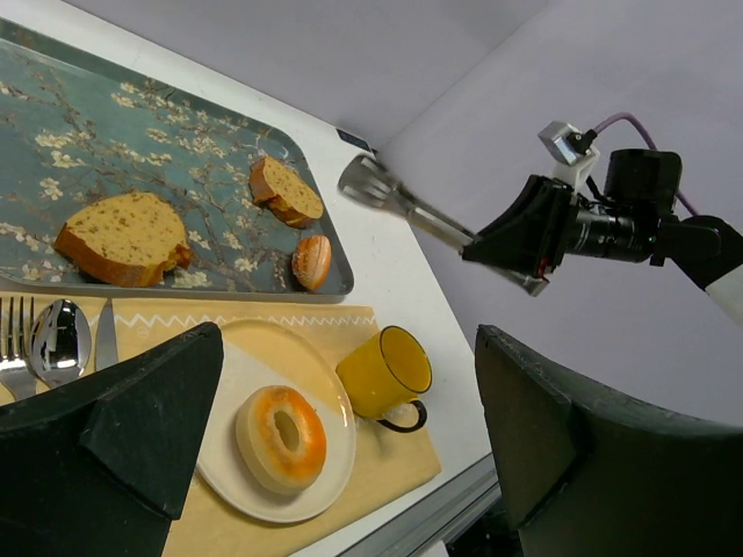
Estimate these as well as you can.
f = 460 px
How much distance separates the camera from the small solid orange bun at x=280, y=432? It's 413 millimetres away.
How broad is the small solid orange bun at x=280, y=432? Approximately 78 millimetres.
